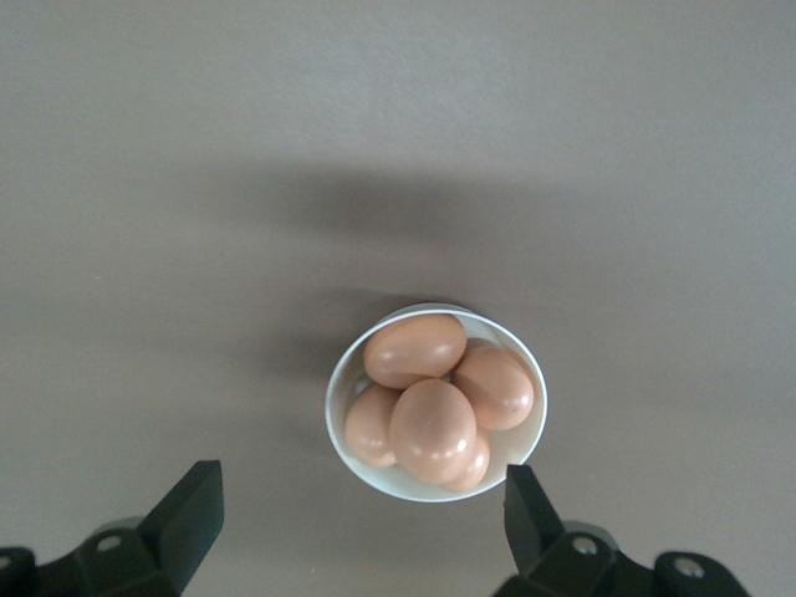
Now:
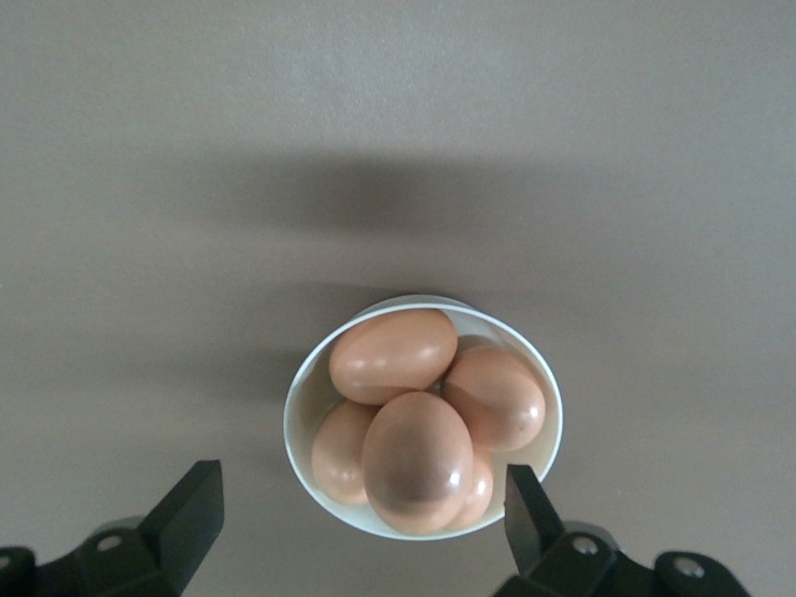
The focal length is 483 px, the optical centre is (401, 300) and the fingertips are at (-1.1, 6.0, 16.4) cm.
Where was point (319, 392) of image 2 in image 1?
[353, 378]
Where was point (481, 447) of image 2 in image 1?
[482, 425]
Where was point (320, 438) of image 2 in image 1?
[353, 414]
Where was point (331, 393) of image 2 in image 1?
[363, 378]
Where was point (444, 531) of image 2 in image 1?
[450, 494]
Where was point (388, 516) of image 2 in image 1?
[406, 479]
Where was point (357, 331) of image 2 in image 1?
[386, 330]
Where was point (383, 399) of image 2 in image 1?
[406, 384]
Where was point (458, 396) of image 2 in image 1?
[465, 383]
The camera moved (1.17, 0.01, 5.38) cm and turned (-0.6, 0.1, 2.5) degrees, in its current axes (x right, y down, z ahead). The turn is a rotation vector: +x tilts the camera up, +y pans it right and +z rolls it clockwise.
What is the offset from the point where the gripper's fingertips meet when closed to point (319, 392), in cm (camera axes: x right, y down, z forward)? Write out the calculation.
Match in image 1: (353, 378)
Lens distortion: small
With the camera's turn undone = (353, 378) rotated by (0.6, -0.1, -2.5) degrees = (356, 375)
Disparity in x = 356 - 319 = 37 px
Pixels from centre = 356 - 401 = -45 px
Depth = (focal length * move right - pixels from centre * move ahead) / disparity = (483 * 1.17 - (-45) * 5.38) / 37 = (565.11 - (-242.1)) / 37 = 807.21 / 37 = 21.8 cm
Right of the camera = (x - centre x) * depth / focal length = (319 - 401) * 21.8 / 483 = -3.7 cm
Down from the camera = (y - centre y) * depth / focal length = (392 - 300) * 21.8 / 483 = 4.2 cm
From the fingertips = (right, down, depth) - fingertips = (-3.7, 4.2, 21.8) - (-1.1, 6.0, 16.4) = (-2.6, -1.8, 5.4) cm
Would closing now pinch that exact spot? no
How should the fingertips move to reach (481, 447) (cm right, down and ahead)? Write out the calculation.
Match in image 1: (482, 425)
Lens distortion: small
With the camera's turn undone = (482, 425) rotated by (0.6, -0.1, -2.5) degrees = (486, 416)
Disparity in y = 416 - 447 = -31 px
Pixels from centre = 416 - 300 = 116 px
Depth = (focal length * move down - pixels from centre * move ahead) / disparity = (483 * 0.01 - 116 * 5.38) / (-31) = (4.83 - 624.08) / (-31) = -619.25 / (-31) = 20.0 cm
Right of the camera = (x - centre x) * depth / focal length = (481 - 401) * 20.0 / 483 = 3.3 cm
Down from the camera = (y - centre y) * depth / focal length = (447 - 300) * 20.0 / 483 = 6.1 cm
From the fingertips = (right, down, depth) - fingertips = (3.3, 6.1, 20.0) - (-1.1, 6.0, 16.4) = (4.4, 0.1, 3.6) cm
Would closing now pinch that exact spot? no
